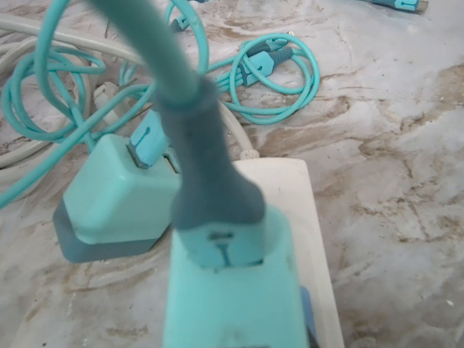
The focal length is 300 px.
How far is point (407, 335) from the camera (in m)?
0.12
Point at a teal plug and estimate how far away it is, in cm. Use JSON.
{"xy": [113, 212], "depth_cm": 10.9}
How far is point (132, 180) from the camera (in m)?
0.11
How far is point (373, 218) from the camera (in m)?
0.14
